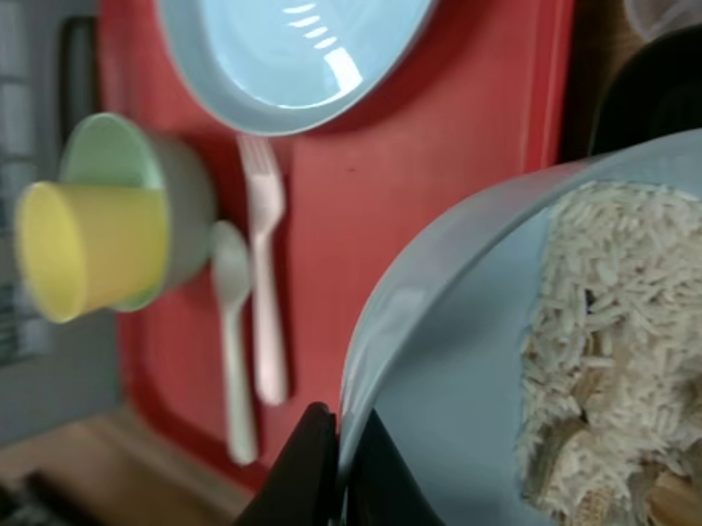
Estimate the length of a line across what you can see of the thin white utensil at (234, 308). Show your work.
Actual size: about 15.3 cm
Edge pixels: (226, 221), (249, 462)
Apparent size = sqrt((249 - 226)^2 + (462 - 221)^2) = 242 px
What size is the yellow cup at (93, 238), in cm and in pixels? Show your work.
Actual size: about 6.7 cm
Edge pixels: (93, 185), (93, 310)
Apparent size = 310 - 185 = 125 px
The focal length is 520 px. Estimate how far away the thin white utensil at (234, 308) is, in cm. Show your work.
Distance = focal length * actual size / apparent size = 520 * 15.3 / 242 = 32.9 cm
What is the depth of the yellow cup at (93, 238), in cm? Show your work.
Distance = focal length * actual size / apparent size = 520 * 6.7 / 125 = 27.9 cm
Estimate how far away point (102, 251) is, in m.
0.26
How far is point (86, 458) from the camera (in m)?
0.49
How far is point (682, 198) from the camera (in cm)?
12.0
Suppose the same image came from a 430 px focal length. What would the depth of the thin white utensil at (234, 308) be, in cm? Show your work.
Distance = focal length * actual size / apparent size = 430 * 15.3 / 242 = 27.2 cm
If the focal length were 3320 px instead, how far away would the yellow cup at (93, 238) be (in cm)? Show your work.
Distance = focal length * actual size / apparent size = 3320 * 6.7 / 125 = 178.0 cm
